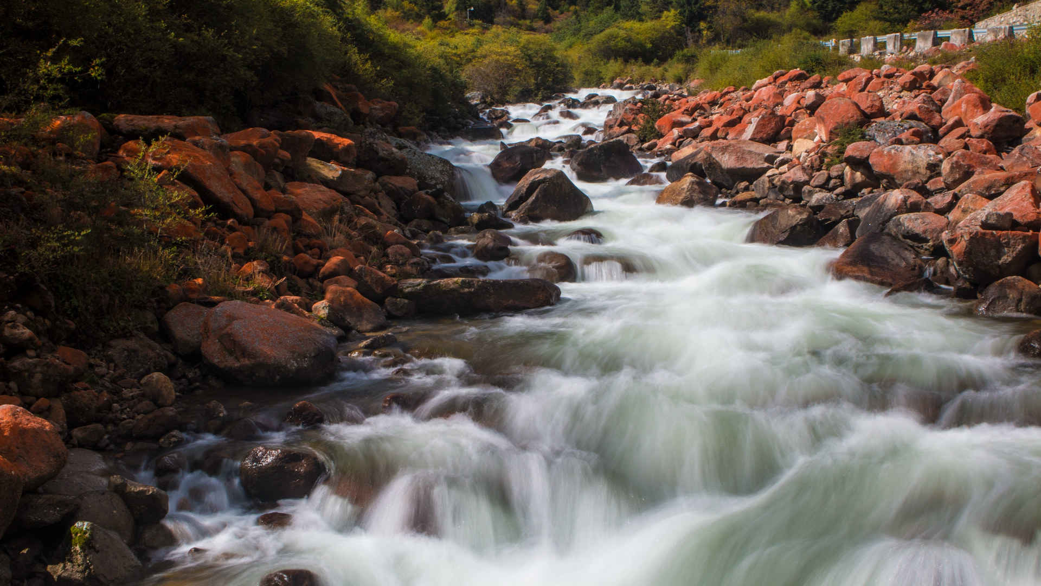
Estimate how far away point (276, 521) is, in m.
4.965
